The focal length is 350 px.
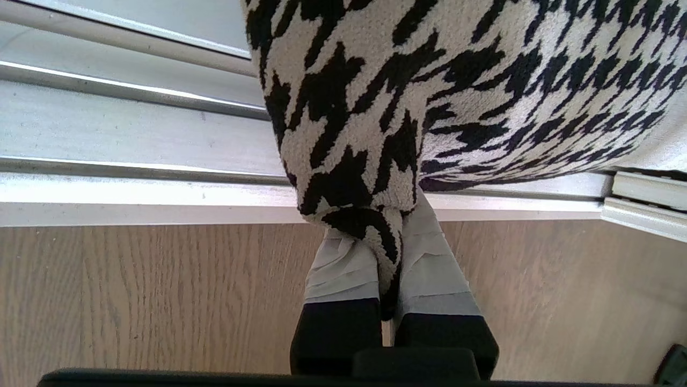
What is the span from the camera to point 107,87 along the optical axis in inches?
6.57

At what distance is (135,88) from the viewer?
0.171 m

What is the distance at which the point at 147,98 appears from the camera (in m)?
0.176

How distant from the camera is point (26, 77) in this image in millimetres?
158

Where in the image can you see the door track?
[134, 178]

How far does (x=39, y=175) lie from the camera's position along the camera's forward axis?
168mm

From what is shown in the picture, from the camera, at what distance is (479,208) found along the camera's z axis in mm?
360
